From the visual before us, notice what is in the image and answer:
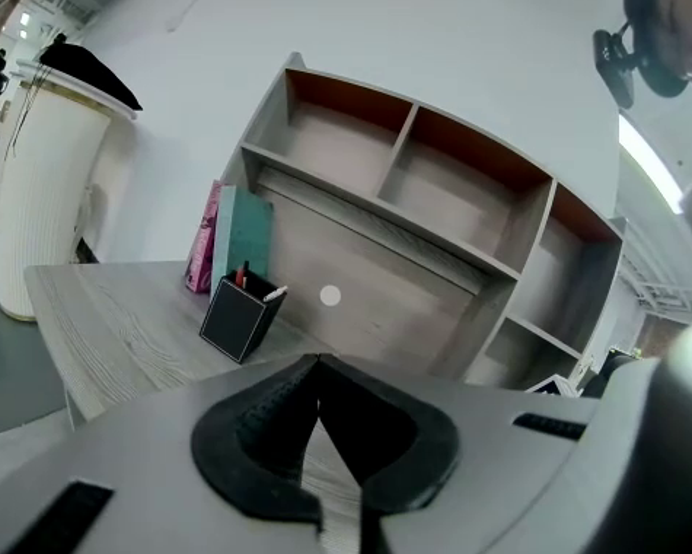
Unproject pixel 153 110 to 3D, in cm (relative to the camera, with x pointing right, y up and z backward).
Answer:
(-77.2, 67.2, -53.8)

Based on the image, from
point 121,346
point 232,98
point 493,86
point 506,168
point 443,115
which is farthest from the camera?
point 232,98

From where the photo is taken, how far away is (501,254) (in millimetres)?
438

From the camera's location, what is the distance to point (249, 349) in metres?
0.32

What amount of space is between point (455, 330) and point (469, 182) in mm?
341

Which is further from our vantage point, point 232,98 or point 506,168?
point 232,98

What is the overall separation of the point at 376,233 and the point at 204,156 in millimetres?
575

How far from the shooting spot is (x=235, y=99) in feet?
1.65

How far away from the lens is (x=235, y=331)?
30.6 cm

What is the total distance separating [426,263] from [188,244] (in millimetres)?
672

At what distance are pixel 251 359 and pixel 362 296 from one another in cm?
27.9

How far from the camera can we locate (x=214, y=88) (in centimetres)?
50.4

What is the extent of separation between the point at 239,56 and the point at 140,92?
0.59 m

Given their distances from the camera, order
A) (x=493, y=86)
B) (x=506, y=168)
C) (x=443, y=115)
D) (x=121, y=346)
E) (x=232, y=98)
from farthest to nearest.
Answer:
(x=232, y=98) > (x=493, y=86) > (x=506, y=168) > (x=443, y=115) > (x=121, y=346)

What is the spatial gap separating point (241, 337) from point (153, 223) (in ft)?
2.11

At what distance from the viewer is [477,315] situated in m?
0.44

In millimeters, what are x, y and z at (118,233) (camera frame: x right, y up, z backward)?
(-935, 154, -620)

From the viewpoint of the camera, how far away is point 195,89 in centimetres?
51.0

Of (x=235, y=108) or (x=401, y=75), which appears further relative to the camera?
(x=235, y=108)

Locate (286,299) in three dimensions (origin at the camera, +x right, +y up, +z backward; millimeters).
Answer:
(-150, -59, -544)

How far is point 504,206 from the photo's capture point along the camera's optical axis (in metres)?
0.46

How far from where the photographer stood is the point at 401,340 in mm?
520

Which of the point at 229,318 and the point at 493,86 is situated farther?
the point at 493,86
